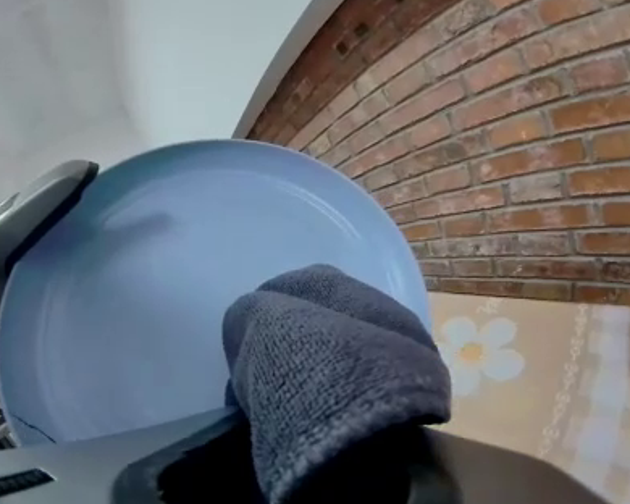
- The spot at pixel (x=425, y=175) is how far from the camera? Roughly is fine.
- 62 centimetres
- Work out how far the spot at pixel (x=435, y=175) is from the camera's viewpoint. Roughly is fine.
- 60 centimetres
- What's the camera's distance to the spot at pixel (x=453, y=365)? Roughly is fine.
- 37 centimetres
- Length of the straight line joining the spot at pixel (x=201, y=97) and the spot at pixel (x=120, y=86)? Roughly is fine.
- 240 centimetres
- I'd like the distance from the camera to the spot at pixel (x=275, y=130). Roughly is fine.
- 98 centimetres
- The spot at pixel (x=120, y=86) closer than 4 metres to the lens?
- yes
